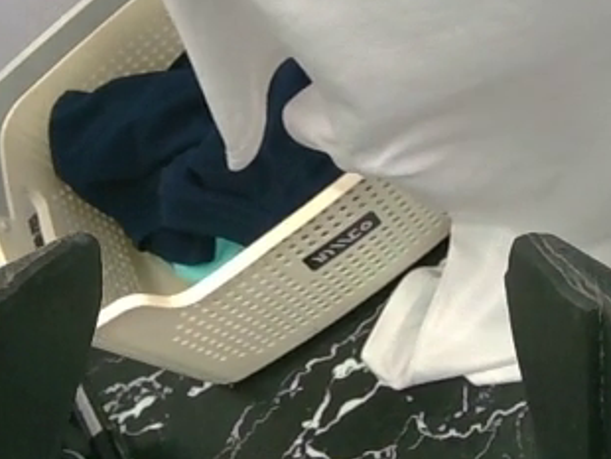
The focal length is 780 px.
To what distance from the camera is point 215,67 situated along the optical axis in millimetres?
326

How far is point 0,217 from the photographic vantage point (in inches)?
22.18

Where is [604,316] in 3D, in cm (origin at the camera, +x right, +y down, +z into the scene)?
(3.9, 1.1, 10.0)

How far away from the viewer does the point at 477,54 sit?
312mm

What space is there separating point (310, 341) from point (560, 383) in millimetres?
511

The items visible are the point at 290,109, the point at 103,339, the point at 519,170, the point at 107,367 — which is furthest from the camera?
the point at 107,367

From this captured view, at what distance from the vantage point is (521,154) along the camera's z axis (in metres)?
0.404

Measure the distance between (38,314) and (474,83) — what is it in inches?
9.88

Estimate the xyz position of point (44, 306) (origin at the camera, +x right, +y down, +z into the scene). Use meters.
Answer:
(-0.040, 0.012, 0.123)

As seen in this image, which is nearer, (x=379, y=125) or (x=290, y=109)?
(x=379, y=125)

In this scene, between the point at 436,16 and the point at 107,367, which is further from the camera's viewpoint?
the point at 107,367

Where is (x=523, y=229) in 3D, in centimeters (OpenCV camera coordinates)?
(14.7, 0.0, 51.7)

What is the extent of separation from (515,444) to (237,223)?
0.239m

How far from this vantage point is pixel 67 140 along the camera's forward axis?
0.625 meters

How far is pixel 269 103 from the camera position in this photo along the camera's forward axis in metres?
0.513

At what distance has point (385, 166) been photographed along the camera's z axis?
0.379 metres

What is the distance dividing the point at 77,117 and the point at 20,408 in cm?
53.7

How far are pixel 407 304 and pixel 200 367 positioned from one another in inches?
6.29

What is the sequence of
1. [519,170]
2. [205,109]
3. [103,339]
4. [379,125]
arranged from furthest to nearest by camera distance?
1. [205,109]
2. [103,339]
3. [519,170]
4. [379,125]

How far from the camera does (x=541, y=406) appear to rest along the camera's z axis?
0.429 feet

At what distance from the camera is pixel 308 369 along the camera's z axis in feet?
2.025

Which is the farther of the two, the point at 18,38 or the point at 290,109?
the point at 18,38

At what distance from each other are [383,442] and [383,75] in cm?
33.4
